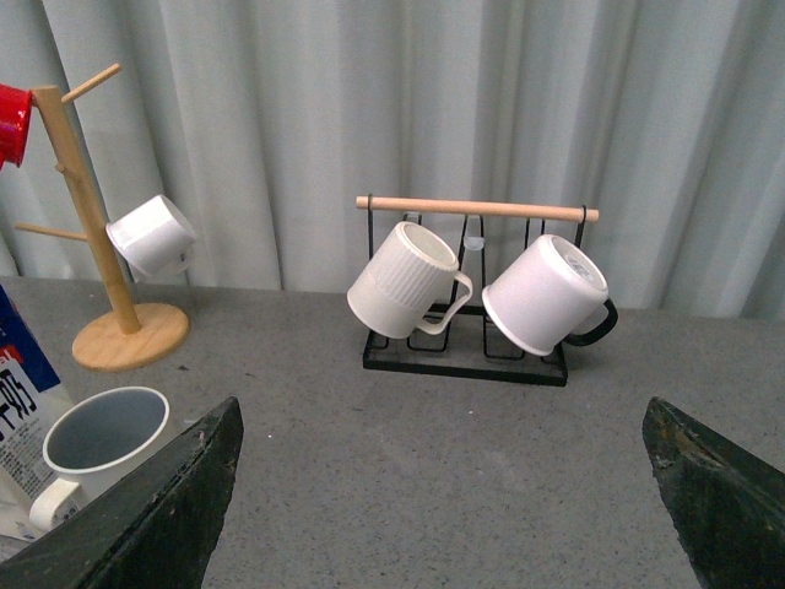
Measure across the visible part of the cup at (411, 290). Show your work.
Actual size ≈ 11.2 cm
Opposite edges: (380, 333), (445, 244)
Size in the image = sqrt((445 - 380)^2 + (333 - 244)^2) = 110 px
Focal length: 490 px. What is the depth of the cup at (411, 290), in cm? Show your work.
Depth = focal length * actual size / size in the image = 490 * 11.2 / 110 = 49.9 cm
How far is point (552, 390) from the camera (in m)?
0.517
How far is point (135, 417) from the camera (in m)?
0.379
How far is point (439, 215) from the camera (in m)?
0.541
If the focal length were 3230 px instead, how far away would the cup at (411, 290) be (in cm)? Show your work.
Depth = focal length * actual size / size in the image = 3230 * 11.2 / 110 = 328.9 cm
